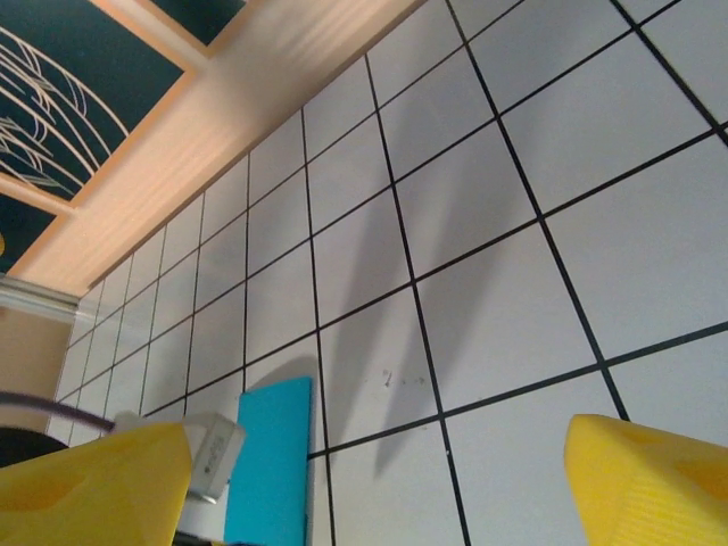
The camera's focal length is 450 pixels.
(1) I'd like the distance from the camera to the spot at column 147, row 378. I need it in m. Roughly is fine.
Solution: Approx. 0.56m
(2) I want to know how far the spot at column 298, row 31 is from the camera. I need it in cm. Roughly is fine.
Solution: Approx. 49cm
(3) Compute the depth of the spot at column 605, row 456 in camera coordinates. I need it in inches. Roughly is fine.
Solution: Approx. 3in
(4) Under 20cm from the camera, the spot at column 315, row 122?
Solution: Nope
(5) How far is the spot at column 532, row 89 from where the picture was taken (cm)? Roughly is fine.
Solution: Approx. 33cm
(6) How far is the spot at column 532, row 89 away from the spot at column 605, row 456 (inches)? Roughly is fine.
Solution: Approx. 12in
